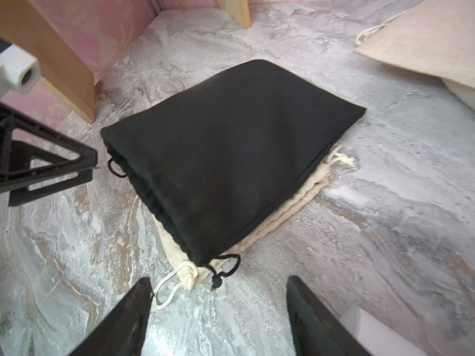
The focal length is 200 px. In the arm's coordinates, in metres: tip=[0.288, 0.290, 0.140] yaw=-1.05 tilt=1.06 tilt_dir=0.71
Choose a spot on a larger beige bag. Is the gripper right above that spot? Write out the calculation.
Larger beige bag: pixel (442, 40)
Spot straight below the gripper: (257, 300)
Gap right in the image ≈ 0.210 m
Gap up in the image ≈ 0.203 m
Image right, in the arm's axes = (cos(yaw), sin(yaw)) = (cos(-1.05), sin(-1.05)) = (0.498, -0.867)
Image up, in the arm's axes = (-sin(yaw), cos(yaw)) = (0.867, 0.498)
Move = gap right × image right + gap up × image up = 0.210 × (0.498, -0.867) + 0.203 × (0.867, 0.498) = (0.281, -0.081) m
Goal = tip + move = (0.288, 0.290) + (0.281, -0.081) = (0.569, 0.209) m
Distance to move = √(0.281² + (-0.081)²) = 0.292 m
Lined up (within 0.02 m)? 0.292 ≥ 0.02, so no
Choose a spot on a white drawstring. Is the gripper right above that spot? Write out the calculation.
White drawstring: pixel (159, 306)
Spot straight below the gripper: (257, 300)
Gap right in the image ≈ -0.109 m
Gap up in the image ≈ -0.005 m
Image right, in the arm's axes = (cos(yaw), sin(yaw)) = (cos(-1.05), sin(-1.05)) = (0.498, -0.867)
Image up, in the arm's axes = (-sin(yaw), cos(yaw)) = (0.867, 0.498)
Move = gap right × image right + gap up × image up = -0.109 × (0.498, -0.867) + (-0.005) × (0.867, 0.498) = (-0.059, 0.092) m
Goal = tip + move = (0.288, 0.290) + (-0.059, 0.092) = (0.229, 0.382) m
Distance to move = √((-0.059)² + 0.092²) = 0.109 m
Lined up (within 0.02 m)? 0.109 ≥ 0.02, so no
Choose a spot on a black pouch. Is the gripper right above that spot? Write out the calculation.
Black pouch: pixel (220, 152)
Spot straight below the gripper: (257, 300)
Gap right in the image ≈ -0.016 m
Gap up in the image ≈ 0.123 m
Image right, in the arm's axes = (cos(yaw), sin(yaw)) = (cos(-1.05), sin(-1.05)) = (0.498, -0.867)
Image up, in the arm's axes = (-sin(yaw), cos(yaw)) = (0.867, 0.498)
Move = gap right × image right + gap up × image up = -0.016 × (0.498, -0.867) + 0.123 × (0.867, 0.498) = (0.099, 0.075) m
Goal = tip + move = (0.288, 0.290) + (0.099, 0.075) = (0.387, 0.365) m
Distance to move = √(0.099² + 0.075²) = 0.124 m
Lined up (within 0.02 m)? 0.124 ≥ 0.02, so no
